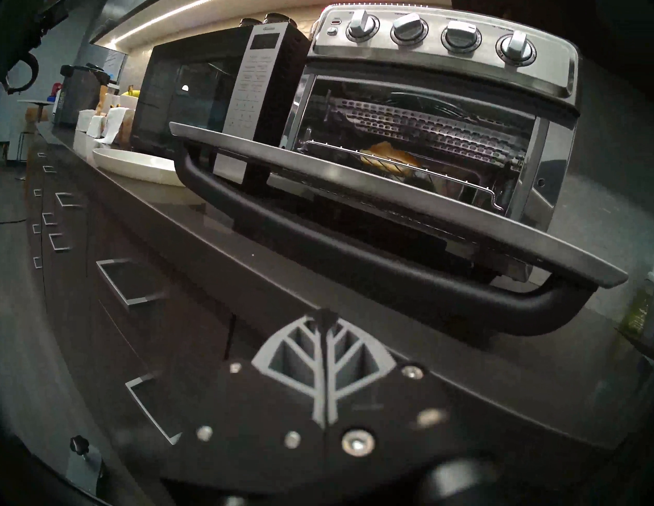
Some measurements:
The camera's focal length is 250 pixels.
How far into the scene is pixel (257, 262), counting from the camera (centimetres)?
17.1
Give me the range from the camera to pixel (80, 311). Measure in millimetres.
415
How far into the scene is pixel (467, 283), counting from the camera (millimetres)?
144
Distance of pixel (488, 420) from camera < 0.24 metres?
yes
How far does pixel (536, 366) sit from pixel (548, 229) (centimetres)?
19.6
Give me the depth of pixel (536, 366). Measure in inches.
5.5
